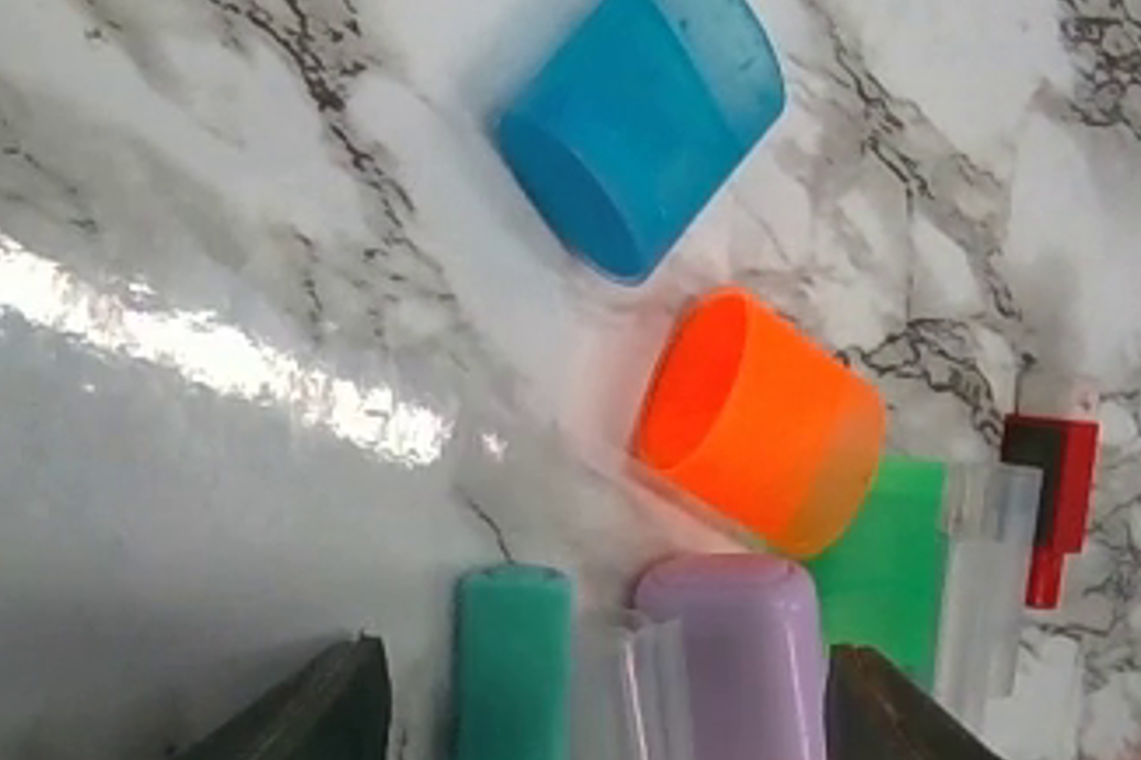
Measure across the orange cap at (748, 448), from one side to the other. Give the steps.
Physical size ≈ 2.5 cm
Edge pixels: (713, 507), (811, 345)
Size in pixels = √((811 − 713)² + (507 − 345)²) = 189 px
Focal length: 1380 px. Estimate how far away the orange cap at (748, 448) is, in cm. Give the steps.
Distance = focal length × physical size / size in pixels = 1380 × 2.5 / 189 = 18.3 cm
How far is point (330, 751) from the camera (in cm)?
12.5
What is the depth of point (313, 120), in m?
0.139
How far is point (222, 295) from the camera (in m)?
0.135
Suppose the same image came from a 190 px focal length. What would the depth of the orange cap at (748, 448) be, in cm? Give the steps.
Distance = focal length × physical size / size in pixels = 190 × 2.5 / 189 = 2.5 cm
